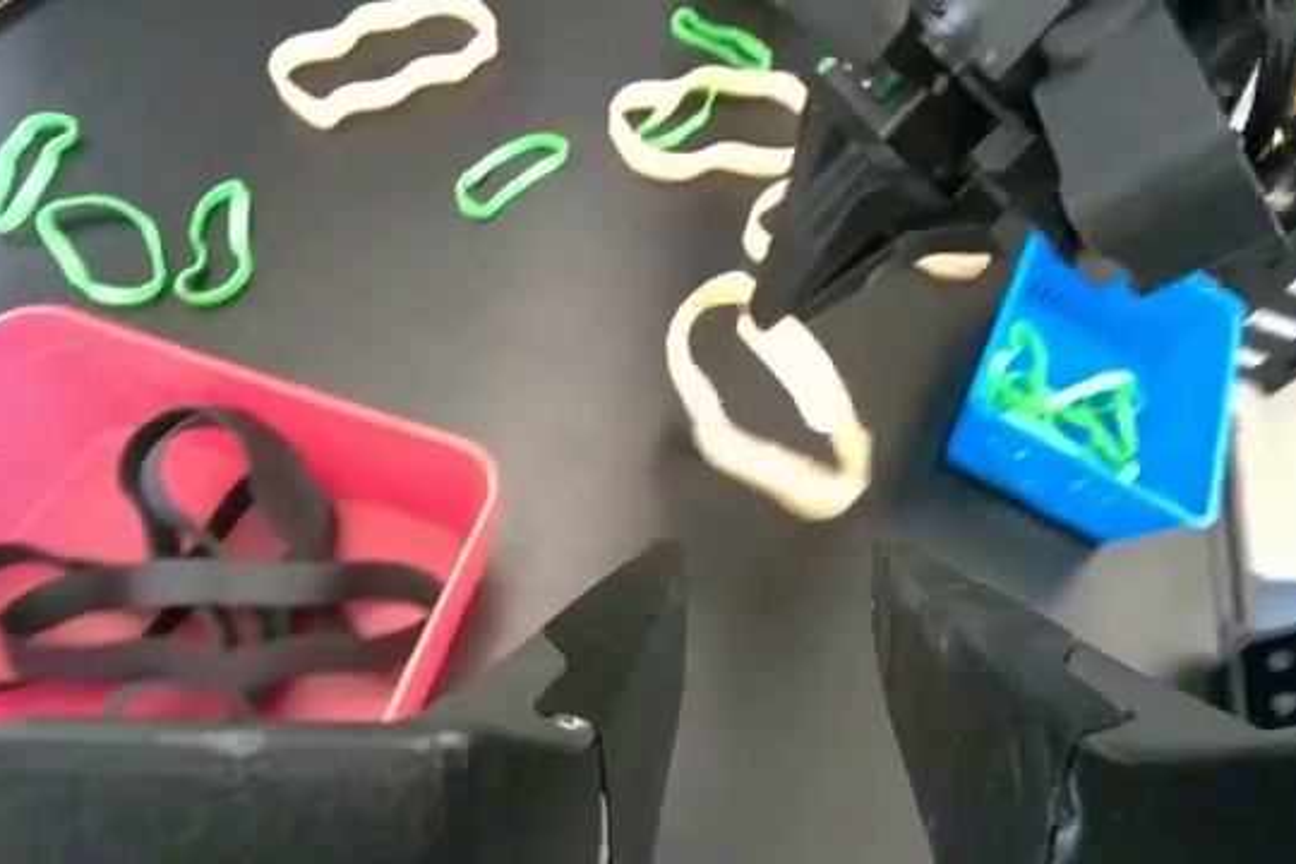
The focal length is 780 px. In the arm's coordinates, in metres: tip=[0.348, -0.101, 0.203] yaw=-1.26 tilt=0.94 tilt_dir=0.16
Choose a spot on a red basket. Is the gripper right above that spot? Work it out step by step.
Red basket: pixel (32, 406)
Spot straight below the gripper: (596, 801)
Error right in the image ≈ -0.218 m
Error up in the image ≈ 0.118 m
Image right, in the arm's axes = (cos(yaw), sin(yaw)) = (cos(-1.26), sin(-1.26)) = (0.306, -0.952)
Image up, in the arm's axes = (-sin(yaw), cos(yaw)) = (0.952, 0.306)
Move = error right × image right + error up × image up = -0.218 × (0.306, -0.952) + 0.118 × (0.952, 0.306) = (0.046, 0.244) m
Goal = tip + move = (0.348, -0.101) + (0.046, 0.244) = (0.394, 0.143) m
Distance to move = √(0.046² + 0.244²) = 0.248 m
Lined up (within 0.02 m)? 0.248 ≥ 0.02, so no
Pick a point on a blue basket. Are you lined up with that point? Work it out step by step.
Blue basket: pixel (1162, 334)
Spot straight below the gripper: (596, 801)
Error right in the image ≈ 0.290 m
Error up in the image ≈ 0.237 m
Image right, in the arm's axes = (cos(yaw), sin(yaw)) = (cos(-1.26), sin(-1.26)) = (0.306, -0.952)
Image up, in the arm's axes = (-sin(yaw), cos(yaw)) = (0.952, 0.306)
Move = error right × image right + error up × image up = 0.290 × (0.306, -0.952) + 0.237 × (0.952, 0.306) = (0.314, -0.204) m
Goal = tip + move = (0.348, -0.101) + (0.314, -0.204) = (0.662, -0.305) m
Distance to move = √(0.314² + (-0.204)²) = 0.374 m
Lined up (within 0.02 m)? 0.374 ≥ 0.02, so no
